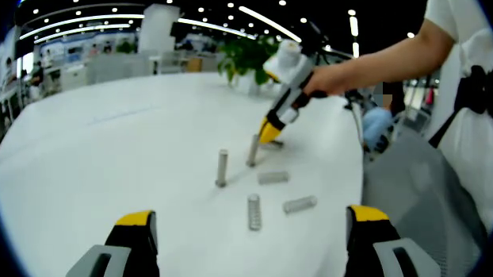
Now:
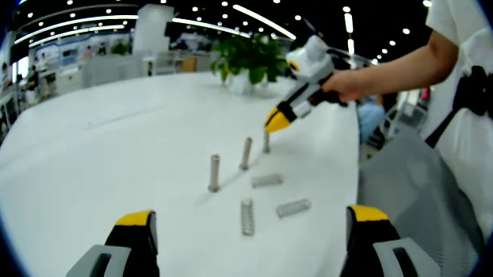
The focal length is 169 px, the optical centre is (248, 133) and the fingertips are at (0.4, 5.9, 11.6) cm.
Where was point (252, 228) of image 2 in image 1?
[258, 223]
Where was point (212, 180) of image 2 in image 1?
[219, 175]
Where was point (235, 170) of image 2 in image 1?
[242, 166]
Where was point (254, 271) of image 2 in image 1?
[260, 266]
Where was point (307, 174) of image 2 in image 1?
[312, 172]
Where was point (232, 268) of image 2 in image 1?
[238, 264]
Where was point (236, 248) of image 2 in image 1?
[241, 245]
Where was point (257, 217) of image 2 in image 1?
[264, 212]
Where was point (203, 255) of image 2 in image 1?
[208, 250]
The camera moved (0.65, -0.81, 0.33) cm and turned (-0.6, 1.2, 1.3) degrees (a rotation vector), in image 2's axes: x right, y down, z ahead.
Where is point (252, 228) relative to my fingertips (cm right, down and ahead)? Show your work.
Same point in image 1: (258, 223)
Lens distortion: too large to triangulate
Estimated depth ≈ 18.4 cm
Right of the camera ≈ 0.4 cm
Down from the camera ≈ 11.6 cm
Offset = (right, down, depth) − fingertips = (0.4, 11.6, 18.4) − (0.4, 5.9, 11.6) = (0.0, 5.7, 6.8) cm
Between the fingers? no
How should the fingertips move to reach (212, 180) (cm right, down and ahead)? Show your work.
Same point in image 1: (219, 175)
Lens distortion: small
With the camera's turn undone = (219, 175) rotated by (0.6, -1.2, -1.3) degrees = (216, 174)
Disparity in y = 174 − 180 = -6 px, too small to triangulate
Estimated depth ≈ 22.2 cm
Right of the camera ≈ -5.0 cm
Down from the camera ≈ 6.5 cm
Offset = (right, down, depth) − fingertips = (-5.0, 6.5, 22.2) − (0.4, 5.9, 11.6) = (-5.4, 0.6, 10.6) cm
Between the fingers? no
